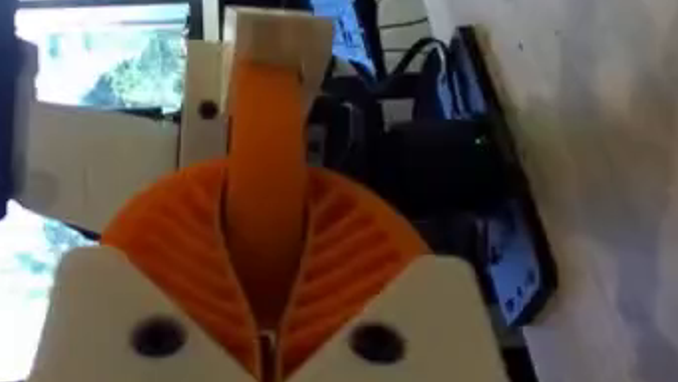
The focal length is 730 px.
The depth of the point at (430, 72) is 60.2 centimetres.
From the viewpoint of this photo, the point at (98, 150) is 32.5 centimetres away.
Of the point at (500, 309) and the point at (440, 94), the more distant from the viewpoint is the point at (440, 94).
